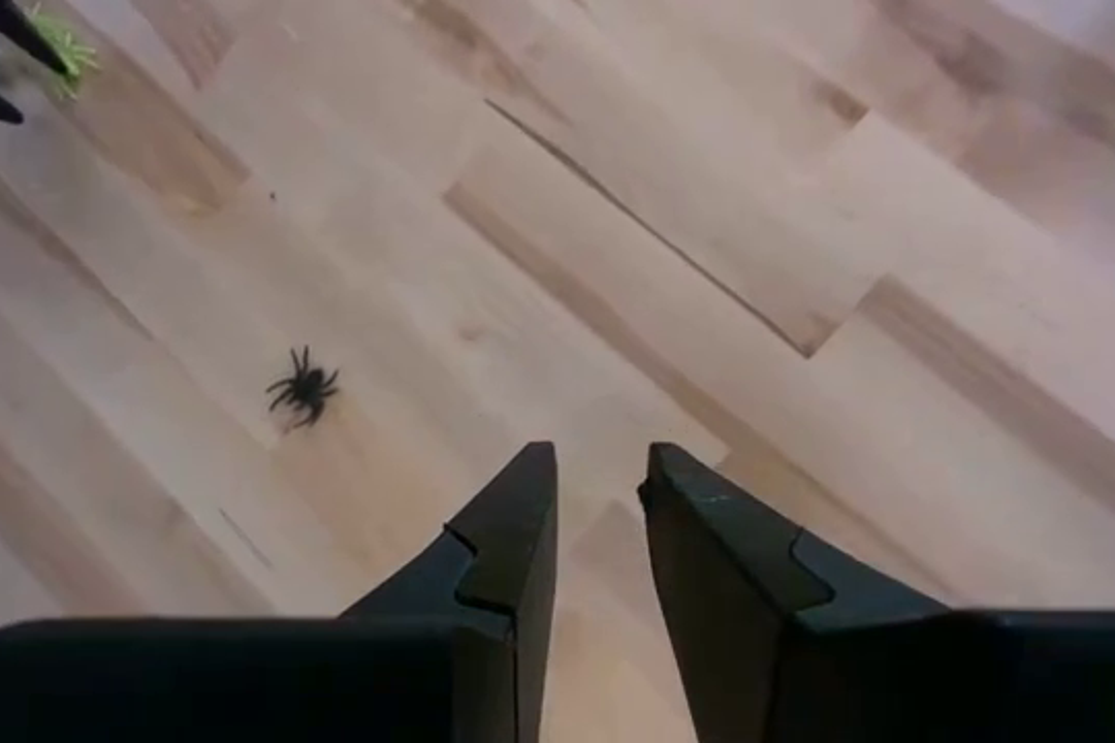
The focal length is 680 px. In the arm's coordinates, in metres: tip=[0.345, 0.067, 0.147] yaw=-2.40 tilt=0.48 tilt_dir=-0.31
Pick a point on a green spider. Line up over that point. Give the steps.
Green spider: pixel (75, 52)
Where the gripper would land: (682, 441)
Error right in the picture ≈ -0.286 m
Error up in the picture ≈ 0.185 m
Picture right, in the arm's axes = (cos(yaw), sin(yaw)) = (cos(-2.40), sin(-2.40)) = (-0.737, -0.675)
Picture up, in the arm's axes = (-sin(yaw), cos(yaw)) = (0.675, -0.737)
Move = error right · picture right + error up · picture up = -0.286 · (-0.737, -0.675) + 0.185 · (0.675, -0.737) = (0.336, 0.057) m
Goal = tip + move = (0.345, 0.067) + (0.336, 0.057) = (0.681, 0.124) m
Length of the move = √(0.336² + 0.057²) = 0.341 m
Lined up already (within 0.02 m)? 0.341 ≥ 0.02, so no
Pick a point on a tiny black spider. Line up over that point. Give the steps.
Tiny black spider: pixel (310, 389)
Where the gripper would land: (682, 441)
Error right in the picture ≈ -0.156 m
Error up in the picture ≈ 0.021 m
Picture right, in the arm's axes = (cos(yaw), sin(yaw)) = (cos(-2.40), sin(-2.40)) = (-0.737, -0.675)
Picture up, in the arm's axes = (-sin(yaw), cos(yaw)) = (0.675, -0.737)
Move = error right · picture right + error up · picture up = -0.156 · (-0.737, -0.675) + 0.021 · (0.675, -0.737) = (0.129, 0.090) m
Goal = tip + move = (0.345, 0.067) + (0.129, 0.090) = (0.474, 0.157) m
Length of the move = √(0.129² + 0.090²) = 0.157 m
Lined up already (within 0.02 m)? 0.157 ≥ 0.02, so no
